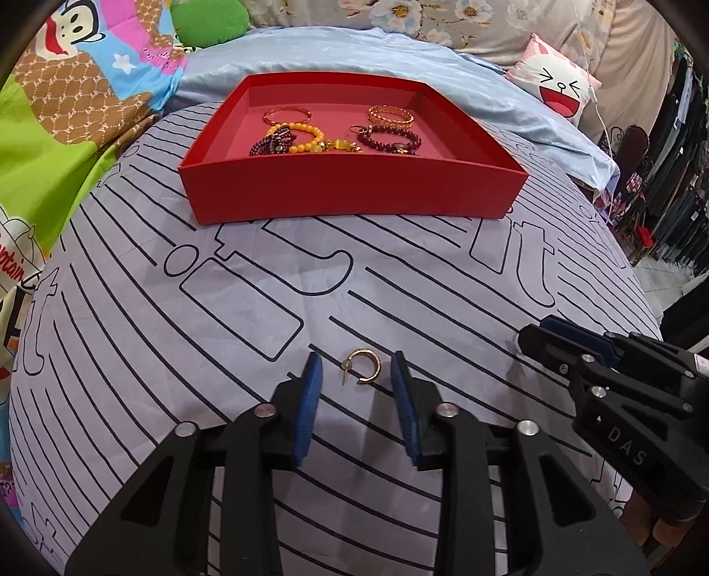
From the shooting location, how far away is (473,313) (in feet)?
0.499

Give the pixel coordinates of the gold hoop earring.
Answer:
[364, 366]

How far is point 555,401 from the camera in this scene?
0.409 ft

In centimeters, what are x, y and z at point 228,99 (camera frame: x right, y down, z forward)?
(-12.0, -17.9, 19.3)

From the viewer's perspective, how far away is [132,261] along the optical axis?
141 millimetres

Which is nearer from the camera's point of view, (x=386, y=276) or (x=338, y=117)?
(x=386, y=276)

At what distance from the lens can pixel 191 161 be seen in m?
0.136

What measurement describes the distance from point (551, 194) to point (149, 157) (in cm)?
47.1

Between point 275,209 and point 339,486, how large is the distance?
0.159 m

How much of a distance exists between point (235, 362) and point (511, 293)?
0.569 ft

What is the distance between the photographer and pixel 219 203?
15.0 centimetres

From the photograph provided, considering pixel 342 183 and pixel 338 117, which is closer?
pixel 342 183

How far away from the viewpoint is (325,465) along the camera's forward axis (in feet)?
0.333

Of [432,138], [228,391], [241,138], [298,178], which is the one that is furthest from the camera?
[432,138]

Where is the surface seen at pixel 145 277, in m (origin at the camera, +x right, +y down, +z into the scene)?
(-0.134, -0.007, 0.137)

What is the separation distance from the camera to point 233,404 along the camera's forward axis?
0.110 m

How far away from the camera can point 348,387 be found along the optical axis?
12.3cm

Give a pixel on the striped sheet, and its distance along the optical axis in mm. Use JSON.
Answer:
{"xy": [399, 288], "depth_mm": 155}

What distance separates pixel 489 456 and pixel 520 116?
0.643m
